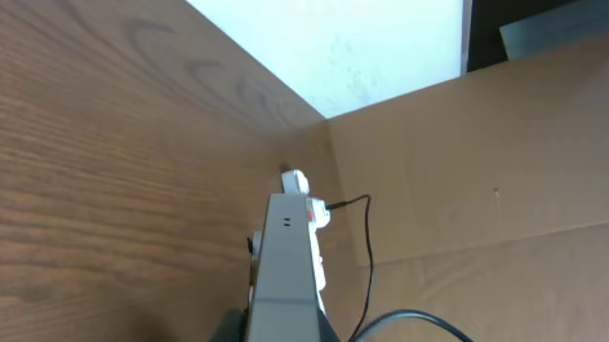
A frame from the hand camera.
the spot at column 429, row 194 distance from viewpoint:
105.8 cm
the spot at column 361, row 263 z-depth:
109.0 cm
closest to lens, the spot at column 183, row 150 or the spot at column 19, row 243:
the spot at column 19, row 243
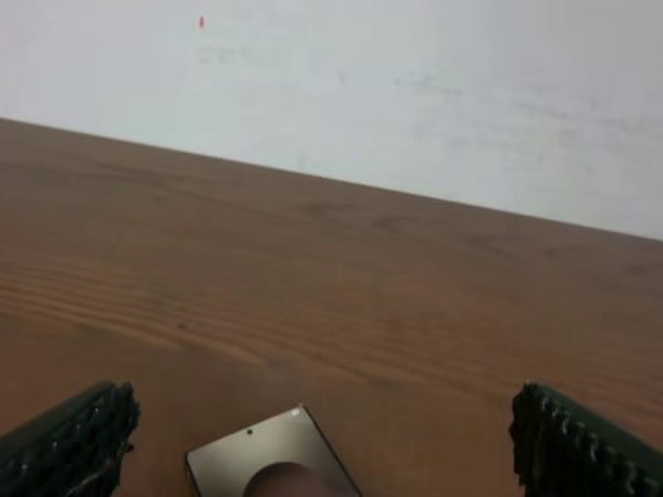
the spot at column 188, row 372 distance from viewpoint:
29.9 cm
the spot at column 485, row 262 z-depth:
49.6 cm
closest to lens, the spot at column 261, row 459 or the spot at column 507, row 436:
the spot at column 261, row 459
